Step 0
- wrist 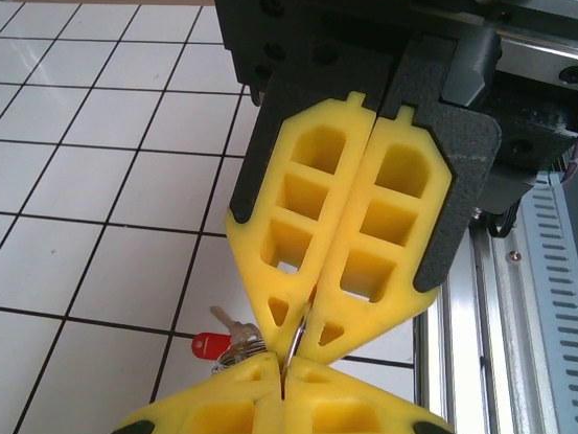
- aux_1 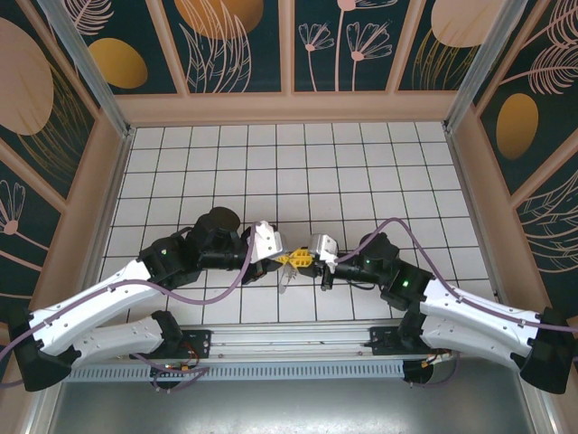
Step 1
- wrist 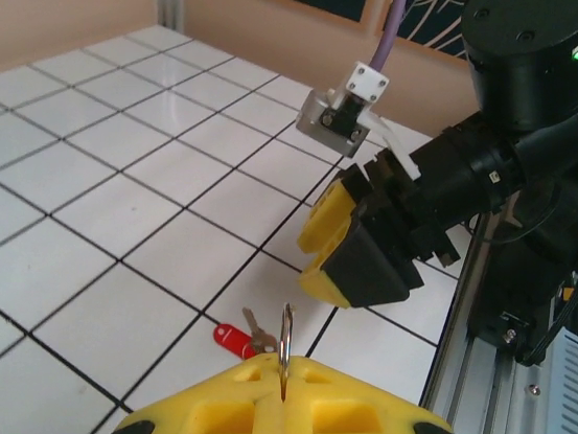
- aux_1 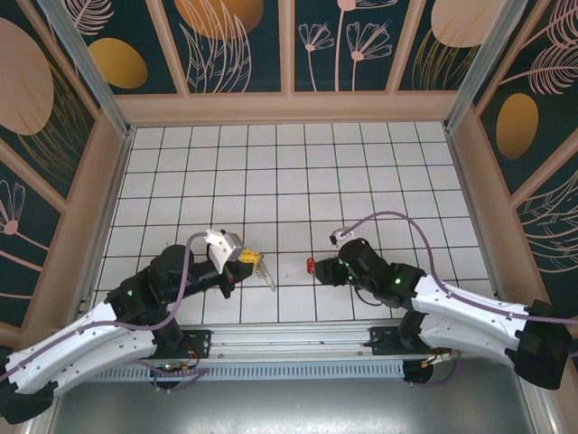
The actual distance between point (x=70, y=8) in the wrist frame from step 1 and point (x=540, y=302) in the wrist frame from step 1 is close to 817 mm.
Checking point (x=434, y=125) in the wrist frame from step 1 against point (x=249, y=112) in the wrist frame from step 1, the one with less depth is point (x=249, y=112) in the wrist frame from step 1.
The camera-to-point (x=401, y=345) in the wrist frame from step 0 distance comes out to 332 mm.
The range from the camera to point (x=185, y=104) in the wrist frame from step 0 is 501 mm.
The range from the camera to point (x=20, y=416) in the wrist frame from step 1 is 280 mm.
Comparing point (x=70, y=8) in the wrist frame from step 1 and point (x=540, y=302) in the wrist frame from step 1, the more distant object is point (x=70, y=8) in the wrist frame from step 1.
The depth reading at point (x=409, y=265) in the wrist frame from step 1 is 255 mm.
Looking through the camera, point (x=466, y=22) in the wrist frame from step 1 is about 206 mm away.
